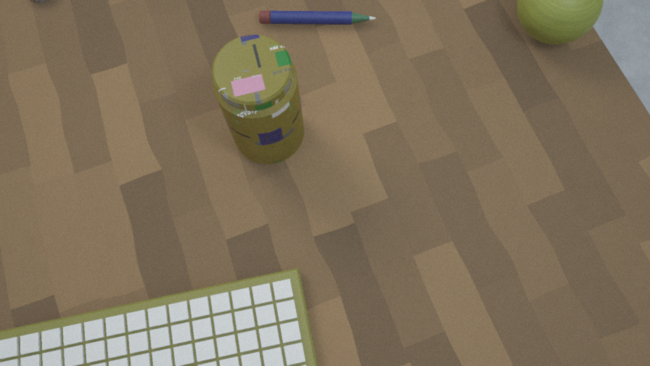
Prompt: Report the depth value at the surface at (294, 132). Report lengths in mm. Leave out the unit.
Response: 539

Prompt: From where this photo was taken, how far away is the surface at (43, 324), in mm? Leave out the unit.
Response: 517

Prompt: By how much does the camera's distance to the surface at (452, 72) exceed its distance to the surface at (270, 136), in mm? Leave out the unit.
Response: 96

